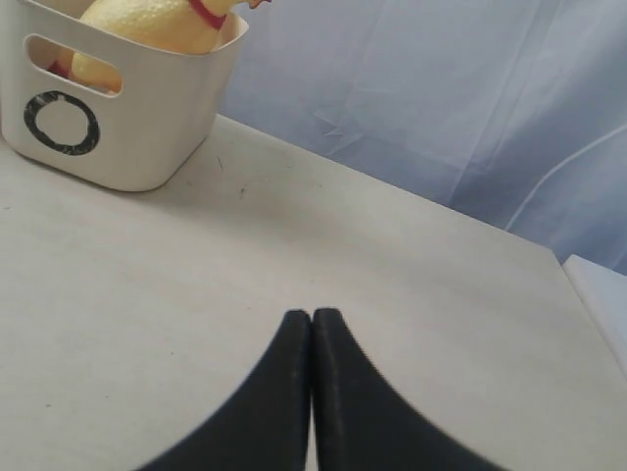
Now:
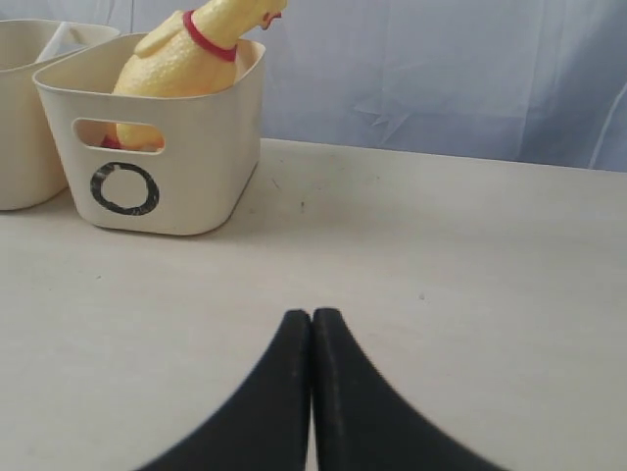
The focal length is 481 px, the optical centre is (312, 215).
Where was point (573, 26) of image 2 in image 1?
[527, 101]
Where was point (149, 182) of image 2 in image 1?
[92, 123]
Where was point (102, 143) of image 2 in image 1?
[51, 68]
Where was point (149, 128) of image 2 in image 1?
[109, 68]
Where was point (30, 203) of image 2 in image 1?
out of view
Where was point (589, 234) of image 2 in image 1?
[493, 290]
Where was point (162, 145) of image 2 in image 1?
[118, 90]
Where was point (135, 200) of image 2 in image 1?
[70, 138]
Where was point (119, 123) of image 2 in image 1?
[78, 52]
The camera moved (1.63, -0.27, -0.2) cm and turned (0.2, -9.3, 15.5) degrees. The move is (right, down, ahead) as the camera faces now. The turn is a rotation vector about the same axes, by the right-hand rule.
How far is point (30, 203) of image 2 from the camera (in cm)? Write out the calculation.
In image 1: out of view, so can't triangulate
Depth ≈ 50.7 cm
